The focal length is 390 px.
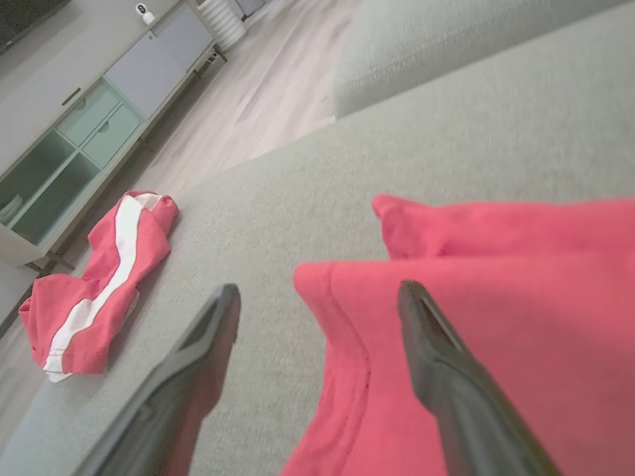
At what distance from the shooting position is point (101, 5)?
104.10 inches

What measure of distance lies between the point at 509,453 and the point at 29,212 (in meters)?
2.280

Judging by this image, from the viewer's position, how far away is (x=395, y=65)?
0.486m

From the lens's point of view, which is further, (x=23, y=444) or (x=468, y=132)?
(x=23, y=444)

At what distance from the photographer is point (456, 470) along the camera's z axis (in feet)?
0.217

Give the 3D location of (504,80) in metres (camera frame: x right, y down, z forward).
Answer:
(0.119, -0.101, 0.257)

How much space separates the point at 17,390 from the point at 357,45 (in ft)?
5.358

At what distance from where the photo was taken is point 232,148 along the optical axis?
167.4cm

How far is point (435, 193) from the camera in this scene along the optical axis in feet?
0.709

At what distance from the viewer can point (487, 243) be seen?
0.130 m

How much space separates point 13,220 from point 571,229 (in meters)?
2.232

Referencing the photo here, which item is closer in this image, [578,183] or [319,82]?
[578,183]

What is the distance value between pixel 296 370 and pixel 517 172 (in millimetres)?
144

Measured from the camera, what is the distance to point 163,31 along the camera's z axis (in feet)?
8.380

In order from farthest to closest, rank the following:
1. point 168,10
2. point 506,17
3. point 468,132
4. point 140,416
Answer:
point 168,10, point 506,17, point 468,132, point 140,416

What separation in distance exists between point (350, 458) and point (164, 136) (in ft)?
8.999

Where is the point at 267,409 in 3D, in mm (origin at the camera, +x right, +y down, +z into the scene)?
(-24, 84, 188)

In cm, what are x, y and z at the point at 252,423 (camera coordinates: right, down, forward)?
(-3.2, 9.1, 18.7)

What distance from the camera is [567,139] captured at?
18.8 cm

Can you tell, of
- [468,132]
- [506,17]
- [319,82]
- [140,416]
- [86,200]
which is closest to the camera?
[140,416]

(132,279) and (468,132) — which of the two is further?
(132,279)

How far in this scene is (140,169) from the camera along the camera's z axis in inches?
93.86

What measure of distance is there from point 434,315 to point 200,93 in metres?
3.025
